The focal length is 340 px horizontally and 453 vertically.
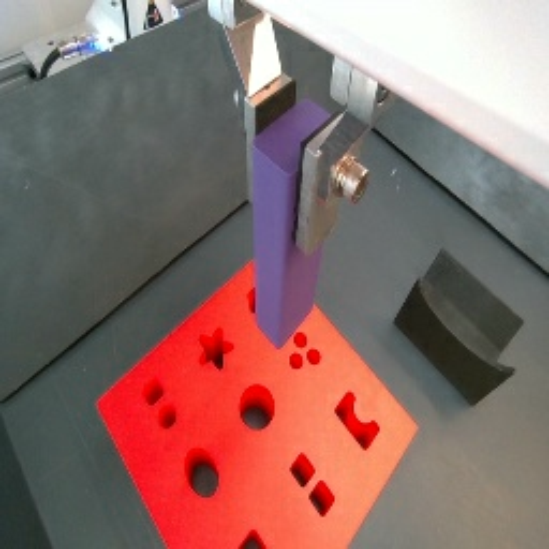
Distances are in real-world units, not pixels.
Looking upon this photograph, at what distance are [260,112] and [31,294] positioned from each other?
0.36 meters

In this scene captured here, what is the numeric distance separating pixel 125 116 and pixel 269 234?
0.34 m

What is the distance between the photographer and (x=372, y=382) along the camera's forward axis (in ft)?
1.17

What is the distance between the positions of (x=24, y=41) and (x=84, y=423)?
625 millimetres

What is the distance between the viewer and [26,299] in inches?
14.64

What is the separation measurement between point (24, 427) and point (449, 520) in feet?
1.50

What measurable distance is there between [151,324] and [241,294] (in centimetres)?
12.4

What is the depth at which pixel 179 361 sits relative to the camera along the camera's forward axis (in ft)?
1.16

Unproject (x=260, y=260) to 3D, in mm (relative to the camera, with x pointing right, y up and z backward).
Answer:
(-4, 6, -171)

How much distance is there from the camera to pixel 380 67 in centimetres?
7.1

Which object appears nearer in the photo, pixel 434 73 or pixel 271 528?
pixel 434 73

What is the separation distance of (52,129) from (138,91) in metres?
0.10

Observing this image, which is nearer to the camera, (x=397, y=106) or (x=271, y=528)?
(x=271, y=528)

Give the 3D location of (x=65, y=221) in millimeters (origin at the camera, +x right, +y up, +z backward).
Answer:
(-235, 48, -386)

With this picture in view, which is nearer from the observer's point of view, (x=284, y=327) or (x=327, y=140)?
(x=327, y=140)

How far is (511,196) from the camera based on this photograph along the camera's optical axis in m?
0.50

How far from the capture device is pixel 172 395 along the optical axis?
13.23 inches

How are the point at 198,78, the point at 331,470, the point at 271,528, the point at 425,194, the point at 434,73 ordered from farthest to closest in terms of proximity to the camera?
1. the point at 425,194
2. the point at 198,78
3. the point at 331,470
4. the point at 271,528
5. the point at 434,73

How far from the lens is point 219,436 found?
1.057 ft

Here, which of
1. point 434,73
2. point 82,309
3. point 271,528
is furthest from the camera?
point 82,309

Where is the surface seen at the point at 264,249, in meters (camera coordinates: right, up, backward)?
(-0.002, 0.010, -0.163)

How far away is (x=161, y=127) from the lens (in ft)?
1.43

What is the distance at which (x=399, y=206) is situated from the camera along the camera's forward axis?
54.8 cm
